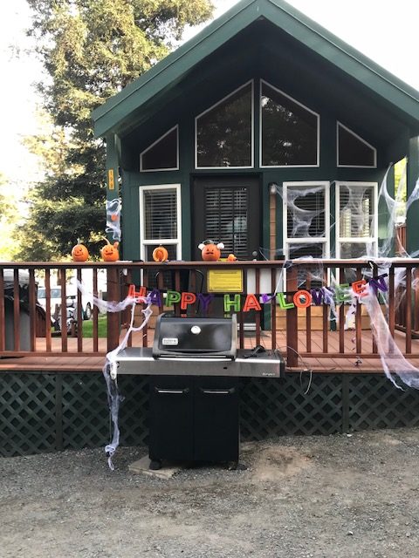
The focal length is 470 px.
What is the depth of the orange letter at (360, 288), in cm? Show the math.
Edges: (359, 280), (359, 295)
Real size ≈ 13.5 cm
Size in pixels = 295 - 280 = 15 px
Depth = focal length × real size / size in pixels = 470 × 13.5 / 15 = 423.0 cm
